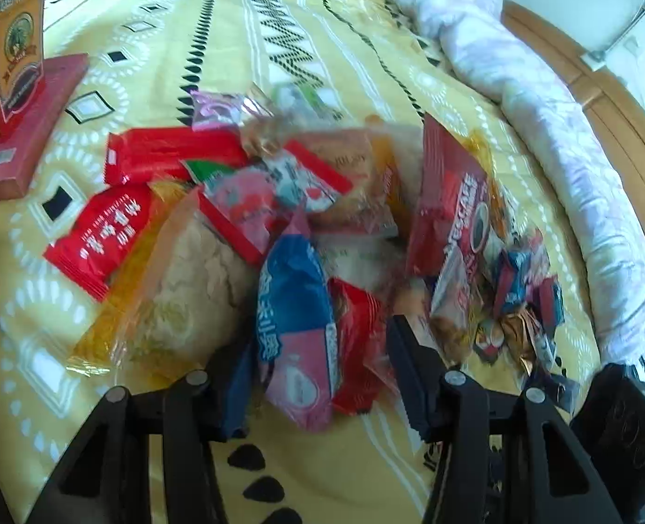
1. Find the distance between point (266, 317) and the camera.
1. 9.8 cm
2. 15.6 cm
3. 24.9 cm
1
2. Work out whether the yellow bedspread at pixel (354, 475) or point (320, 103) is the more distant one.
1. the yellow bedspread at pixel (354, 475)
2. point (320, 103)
2
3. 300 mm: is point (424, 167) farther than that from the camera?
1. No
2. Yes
1
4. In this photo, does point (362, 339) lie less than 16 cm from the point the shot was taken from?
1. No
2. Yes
2
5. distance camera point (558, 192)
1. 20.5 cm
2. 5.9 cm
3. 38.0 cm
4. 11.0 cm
3
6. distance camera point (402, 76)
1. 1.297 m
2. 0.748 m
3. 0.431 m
3
